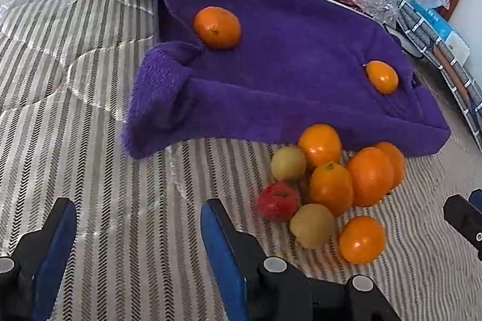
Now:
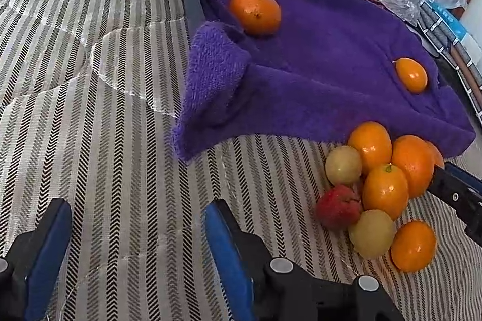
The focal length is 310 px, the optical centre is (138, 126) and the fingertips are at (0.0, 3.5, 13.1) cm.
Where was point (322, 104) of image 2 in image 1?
[267, 110]
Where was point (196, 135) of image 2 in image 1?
[146, 139]
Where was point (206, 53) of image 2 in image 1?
[150, 72]
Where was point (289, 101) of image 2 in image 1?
[232, 109]
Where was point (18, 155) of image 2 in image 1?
[5, 158]
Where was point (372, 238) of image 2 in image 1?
[310, 230]
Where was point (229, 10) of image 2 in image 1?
[190, 28]
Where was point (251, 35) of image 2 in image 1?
[211, 50]
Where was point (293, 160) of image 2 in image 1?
[239, 159]
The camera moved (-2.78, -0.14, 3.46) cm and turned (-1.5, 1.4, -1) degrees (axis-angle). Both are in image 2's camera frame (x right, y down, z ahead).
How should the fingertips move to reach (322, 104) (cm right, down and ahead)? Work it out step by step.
In image 1: (267, 110)
Lens distortion: too large to triangulate
Depth: about 15.3 cm
Right of the camera: about 10.4 cm
Down from the camera: about -1.3 cm
Offset = (right, down, depth) - fingertips = (10.4, -1.3, 15.3) - (0.0, 3.5, 13.1) = (10.4, -4.8, 2.2) cm
Would closing now pinch that exact spot? no
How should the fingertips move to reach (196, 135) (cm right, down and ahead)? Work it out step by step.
In image 1: (146, 139)
Lens distortion: small
Without the rotation = (146, 139) rotated by (1.5, -1.4, 1) degrees = (138, 131)
Disparity in x = 138 - 196 = -58 px
Pixels from centre = 138 - 138 = 0 px
Depth = (focal length * move right - pixels from centre * move ahead) / disparity = (310 * (-2.78) - 0 * 3.46) / (-58) = (-861.8 - 0) / (-58) = -861.8 / (-58) = 14.9 cm
Right of the camera = (x - centre x) * depth / focal length = (196 - 138) * 14.9 / 310 = 2.8 cm
Down from the camera = (y - centre y) * depth / focal length = (135 - 126) * 14.9 / 310 = 0.4 cm
Offset = (right, down, depth) - fingertips = (2.8, 0.4, 14.9) - (0.0, 3.5, 13.1) = (2.8, -3.1, 1.8) cm
Would closing now pinch that exact spot? no
